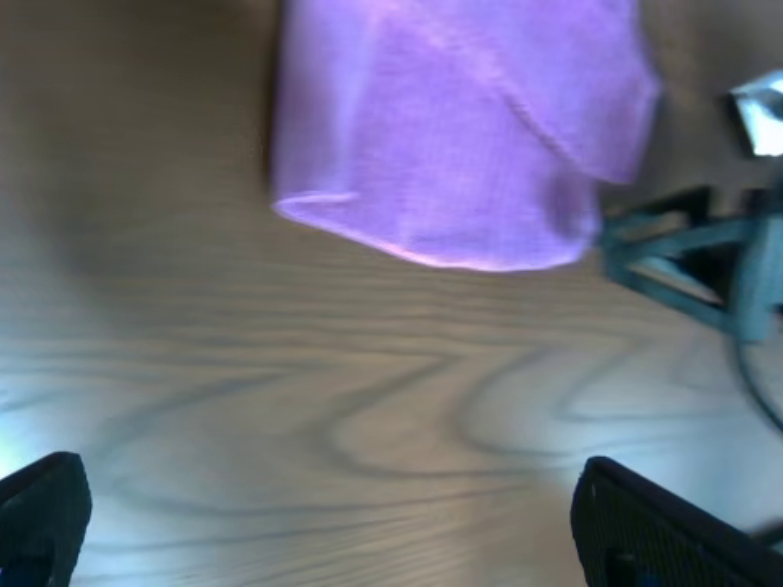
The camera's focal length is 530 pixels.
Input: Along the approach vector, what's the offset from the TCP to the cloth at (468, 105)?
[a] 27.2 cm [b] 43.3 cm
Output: a
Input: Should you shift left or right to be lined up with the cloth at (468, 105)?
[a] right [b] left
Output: a
